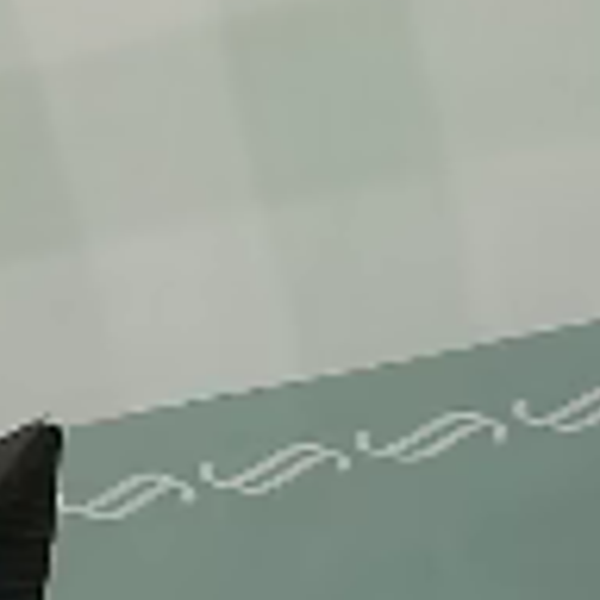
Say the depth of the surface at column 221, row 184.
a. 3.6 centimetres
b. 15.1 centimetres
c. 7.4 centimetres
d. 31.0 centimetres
d
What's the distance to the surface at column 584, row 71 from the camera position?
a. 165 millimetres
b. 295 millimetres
b
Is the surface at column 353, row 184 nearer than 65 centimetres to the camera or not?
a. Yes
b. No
a
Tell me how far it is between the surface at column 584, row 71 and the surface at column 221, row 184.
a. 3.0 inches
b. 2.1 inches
a
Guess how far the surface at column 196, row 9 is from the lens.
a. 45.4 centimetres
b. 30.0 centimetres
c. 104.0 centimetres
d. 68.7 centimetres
b
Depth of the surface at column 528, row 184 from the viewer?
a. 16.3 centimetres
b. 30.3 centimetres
b
